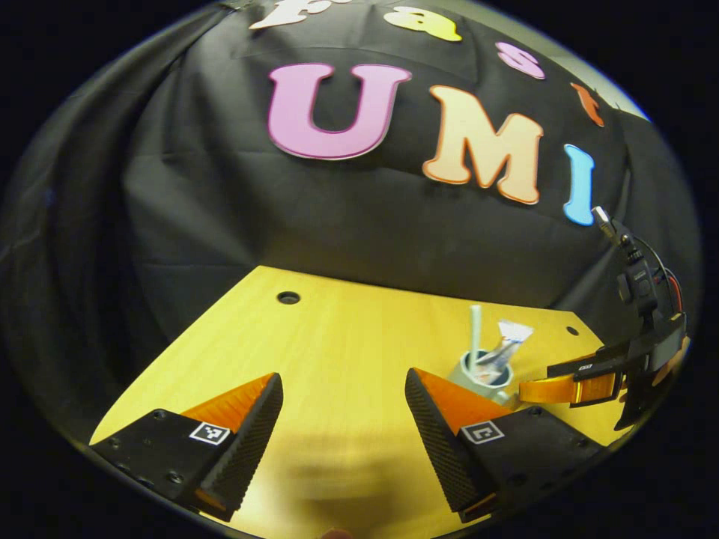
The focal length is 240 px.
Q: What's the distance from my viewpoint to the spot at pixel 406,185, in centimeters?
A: 52.5 cm
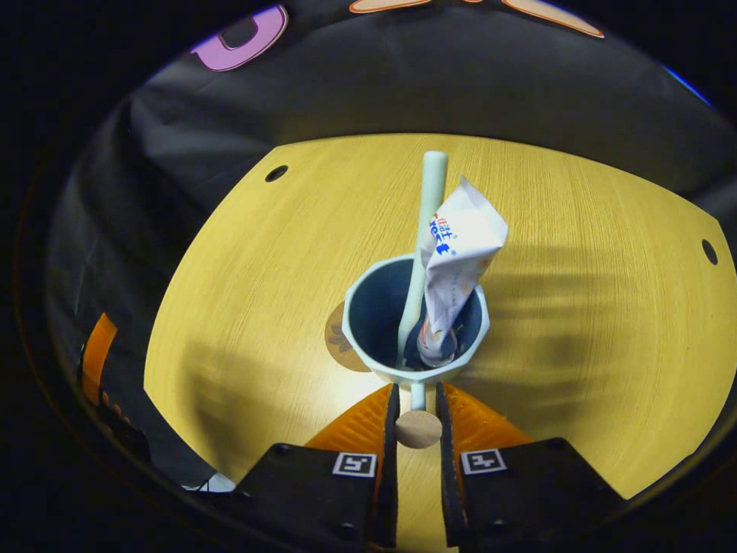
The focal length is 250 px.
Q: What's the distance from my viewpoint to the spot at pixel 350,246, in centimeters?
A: 32.2 cm
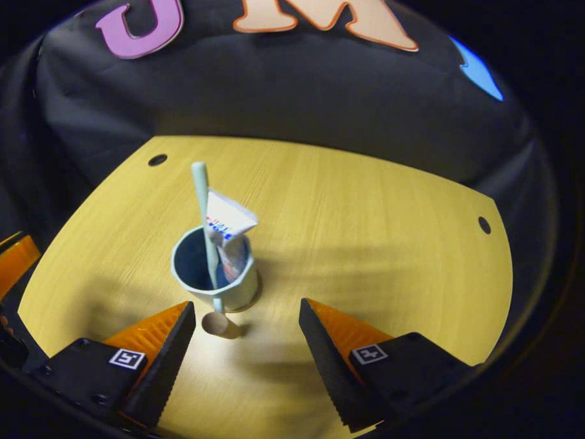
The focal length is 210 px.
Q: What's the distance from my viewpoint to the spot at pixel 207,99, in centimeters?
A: 42.0 cm
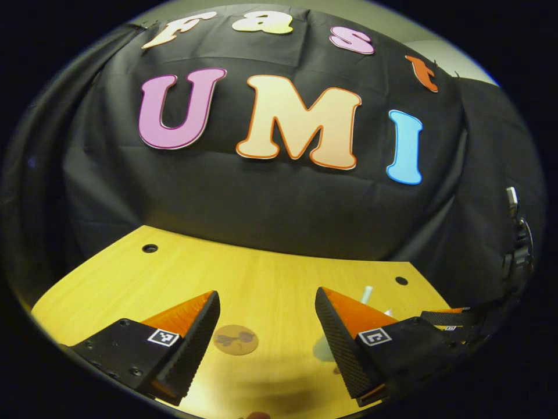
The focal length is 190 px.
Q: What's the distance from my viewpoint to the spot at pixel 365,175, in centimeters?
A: 55.2 cm
